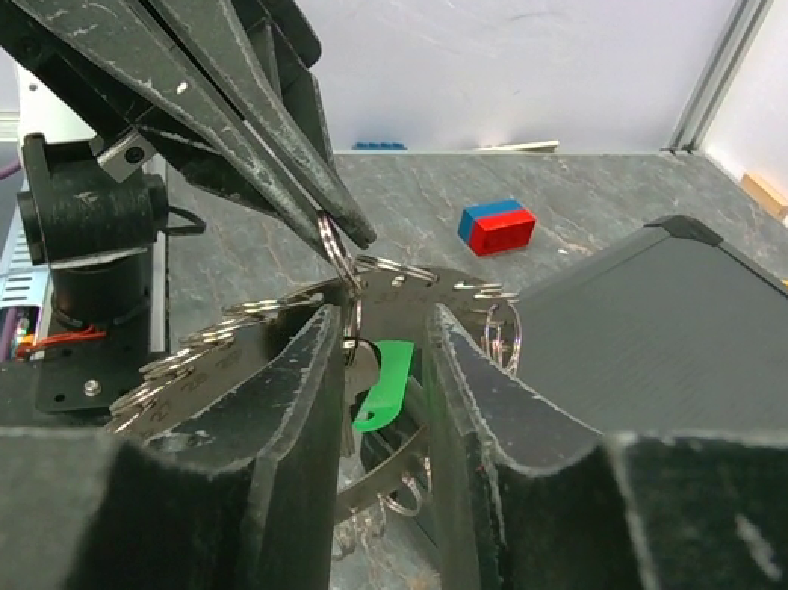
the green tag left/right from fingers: 0.004 m to the right
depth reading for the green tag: 0.171 m
